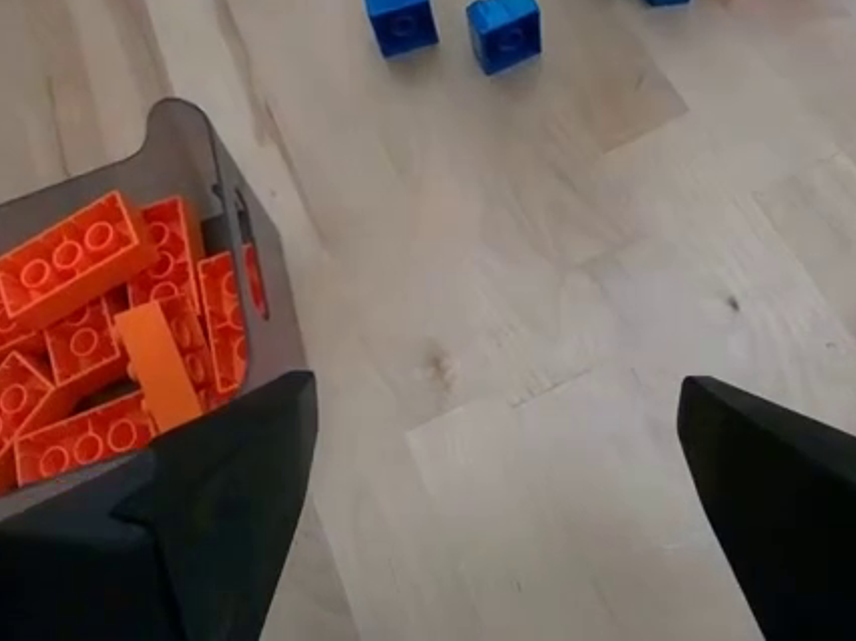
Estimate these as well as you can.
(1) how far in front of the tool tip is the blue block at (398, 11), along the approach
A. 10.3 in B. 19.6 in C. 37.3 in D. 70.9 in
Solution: A.
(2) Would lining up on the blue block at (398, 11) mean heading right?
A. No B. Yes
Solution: A.
